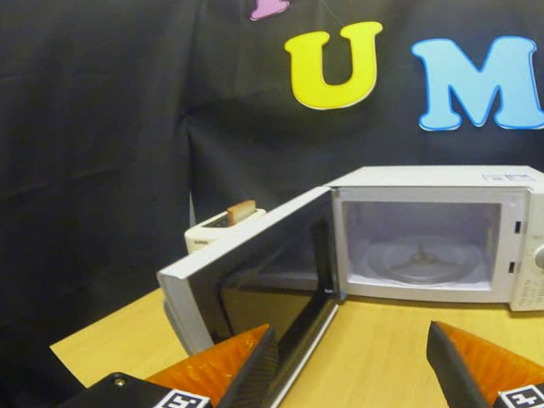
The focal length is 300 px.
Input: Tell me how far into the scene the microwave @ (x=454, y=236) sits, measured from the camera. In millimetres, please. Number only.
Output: 588
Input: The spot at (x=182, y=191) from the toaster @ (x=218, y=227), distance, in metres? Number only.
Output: 0.576
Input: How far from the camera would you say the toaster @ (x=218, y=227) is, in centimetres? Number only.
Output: 63.4
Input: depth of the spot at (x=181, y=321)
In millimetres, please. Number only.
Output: 208
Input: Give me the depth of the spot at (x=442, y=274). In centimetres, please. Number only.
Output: 45.8
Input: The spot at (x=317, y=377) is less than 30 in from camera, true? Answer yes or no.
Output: Yes
